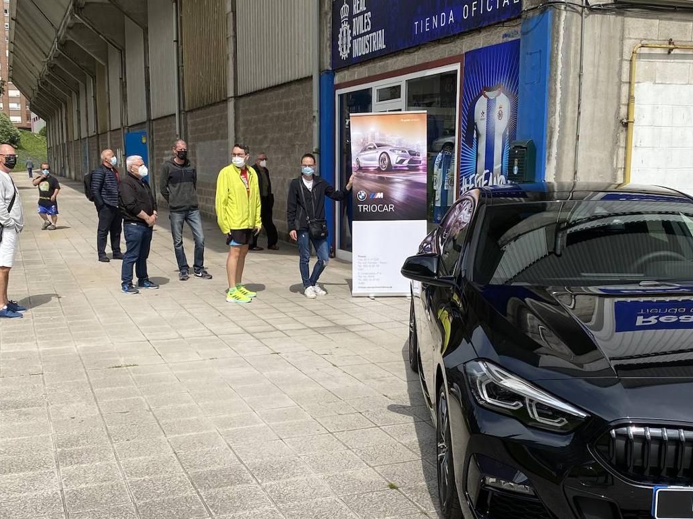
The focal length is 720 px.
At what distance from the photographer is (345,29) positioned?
1257 cm

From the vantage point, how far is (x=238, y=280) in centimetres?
933

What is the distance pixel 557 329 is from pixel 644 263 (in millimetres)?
1055

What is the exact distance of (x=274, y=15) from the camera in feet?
50.2

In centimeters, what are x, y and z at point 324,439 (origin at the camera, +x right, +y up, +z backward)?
(-13, -111, -446)

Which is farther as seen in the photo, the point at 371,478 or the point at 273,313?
the point at 273,313

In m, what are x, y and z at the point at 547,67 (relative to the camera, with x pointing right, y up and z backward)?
(2.18, 2.08, -7.82)

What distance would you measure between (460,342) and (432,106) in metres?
7.56

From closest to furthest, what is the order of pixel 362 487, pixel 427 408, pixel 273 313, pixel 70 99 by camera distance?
pixel 362 487
pixel 427 408
pixel 273 313
pixel 70 99

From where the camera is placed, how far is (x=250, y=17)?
1666 centimetres

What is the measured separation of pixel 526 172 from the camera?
8102 millimetres

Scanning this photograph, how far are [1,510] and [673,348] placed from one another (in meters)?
3.14

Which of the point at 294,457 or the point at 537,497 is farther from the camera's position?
the point at 294,457

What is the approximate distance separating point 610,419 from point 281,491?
6.16 ft

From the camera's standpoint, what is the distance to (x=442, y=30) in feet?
31.8

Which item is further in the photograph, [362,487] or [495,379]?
[362,487]

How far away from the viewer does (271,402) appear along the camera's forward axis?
5166mm

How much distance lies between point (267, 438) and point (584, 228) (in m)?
2.26

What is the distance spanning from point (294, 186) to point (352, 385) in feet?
13.5

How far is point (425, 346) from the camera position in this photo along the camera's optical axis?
13.8ft

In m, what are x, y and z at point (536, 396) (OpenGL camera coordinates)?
(0.70, -0.50, -2.64)

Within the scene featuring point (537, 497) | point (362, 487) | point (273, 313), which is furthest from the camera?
point (273, 313)

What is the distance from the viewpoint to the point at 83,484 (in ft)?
12.5
